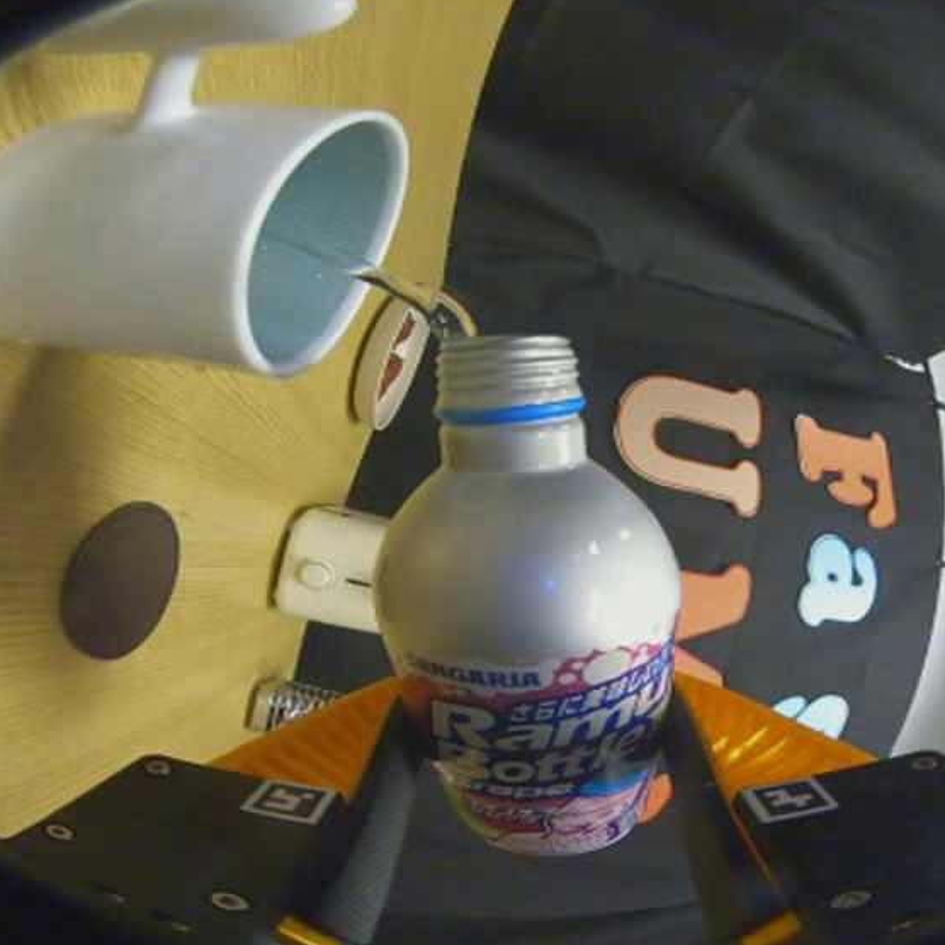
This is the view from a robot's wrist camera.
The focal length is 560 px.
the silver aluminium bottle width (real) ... 5.8cm
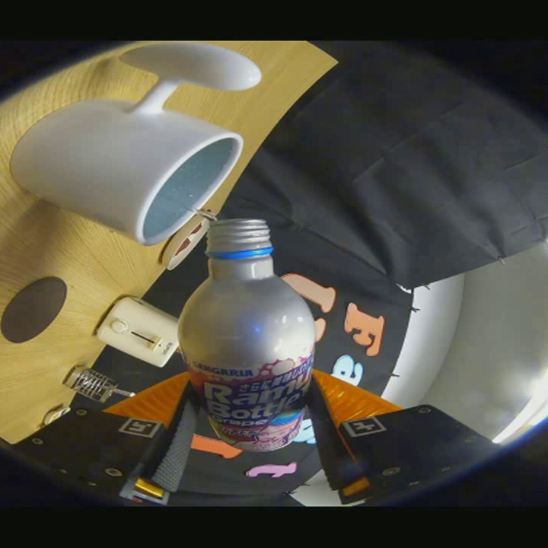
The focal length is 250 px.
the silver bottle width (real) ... 5.9cm
